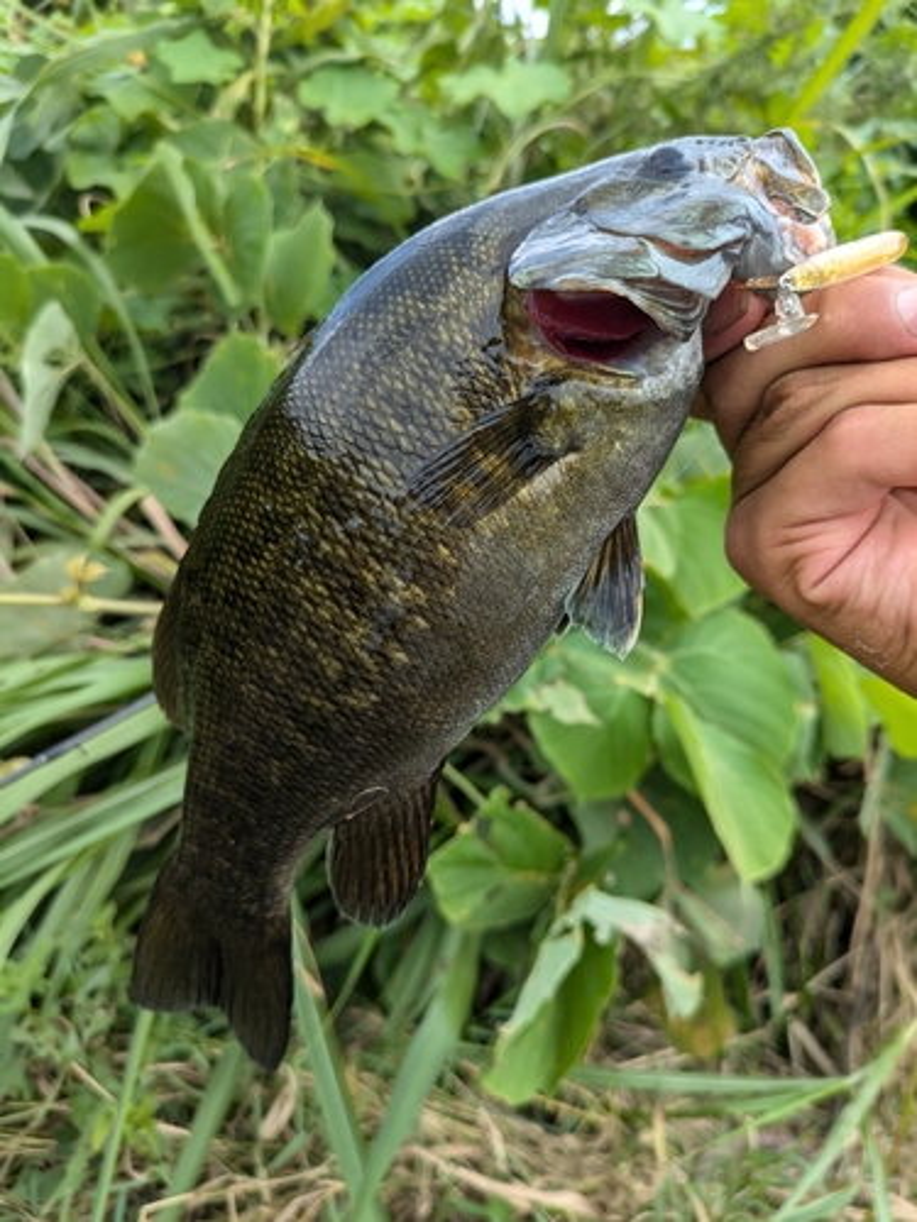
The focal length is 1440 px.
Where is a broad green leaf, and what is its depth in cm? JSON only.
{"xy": [737, 793], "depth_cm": 65.7}
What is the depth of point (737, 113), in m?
0.89
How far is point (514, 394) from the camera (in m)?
0.46
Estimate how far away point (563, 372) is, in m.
0.46
